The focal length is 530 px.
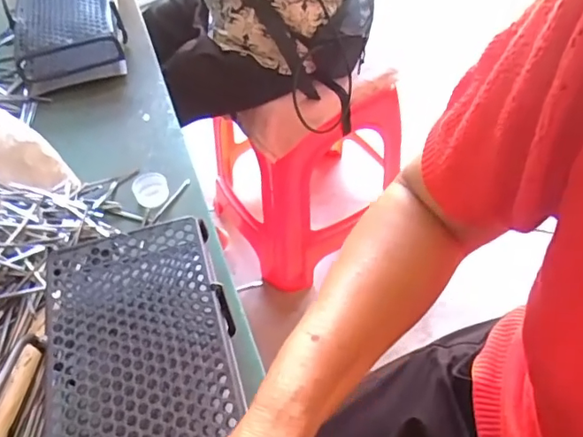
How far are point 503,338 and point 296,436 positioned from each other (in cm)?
28.8

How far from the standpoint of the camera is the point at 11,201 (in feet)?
1.992

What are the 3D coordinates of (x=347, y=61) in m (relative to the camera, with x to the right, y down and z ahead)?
(0.099, -0.279, 0.950)

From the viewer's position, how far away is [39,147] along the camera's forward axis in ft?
2.136

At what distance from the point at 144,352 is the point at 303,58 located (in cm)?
63.2

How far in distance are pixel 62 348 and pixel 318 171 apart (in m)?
1.202

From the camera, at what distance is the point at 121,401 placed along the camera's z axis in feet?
1.279

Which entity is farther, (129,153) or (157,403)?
(129,153)

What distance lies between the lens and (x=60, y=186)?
628 mm

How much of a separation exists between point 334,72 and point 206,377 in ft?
2.291

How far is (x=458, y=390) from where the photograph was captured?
47.7 centimetres

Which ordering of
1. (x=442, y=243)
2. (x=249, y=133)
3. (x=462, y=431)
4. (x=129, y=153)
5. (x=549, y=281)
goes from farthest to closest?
(x=249, y=133) → (x=129, y=153) → (x=462, y=431) → (x=442, y=243) → (x=549, y=281)

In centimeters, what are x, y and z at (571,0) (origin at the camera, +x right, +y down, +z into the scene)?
(12.1, -9.4, 23.5)

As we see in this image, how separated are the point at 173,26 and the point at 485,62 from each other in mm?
896

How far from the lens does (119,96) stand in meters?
0.780

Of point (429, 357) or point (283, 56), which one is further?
point (283, 56)

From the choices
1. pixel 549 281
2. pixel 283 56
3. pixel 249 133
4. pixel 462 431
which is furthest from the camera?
pixel 249 133

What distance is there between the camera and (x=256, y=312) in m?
1.254

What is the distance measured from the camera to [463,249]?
40.4 cm

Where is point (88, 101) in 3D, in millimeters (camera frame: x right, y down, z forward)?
(-306, -177, 789)

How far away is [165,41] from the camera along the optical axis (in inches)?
43.79

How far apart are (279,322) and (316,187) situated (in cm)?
45.6

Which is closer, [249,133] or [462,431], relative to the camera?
[462,431]
